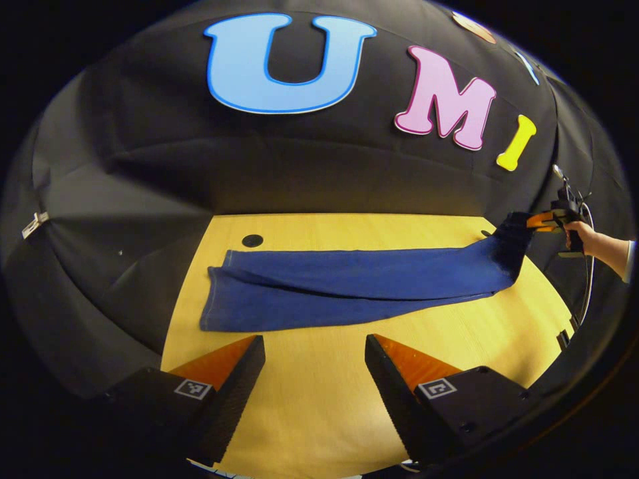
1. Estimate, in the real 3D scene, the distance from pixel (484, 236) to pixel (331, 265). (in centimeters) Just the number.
64.8
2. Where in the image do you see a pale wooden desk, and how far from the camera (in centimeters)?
(329, 392), 23.7 cm
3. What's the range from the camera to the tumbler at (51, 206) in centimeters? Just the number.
tumbler not visible
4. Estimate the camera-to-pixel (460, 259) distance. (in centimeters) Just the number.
51.6
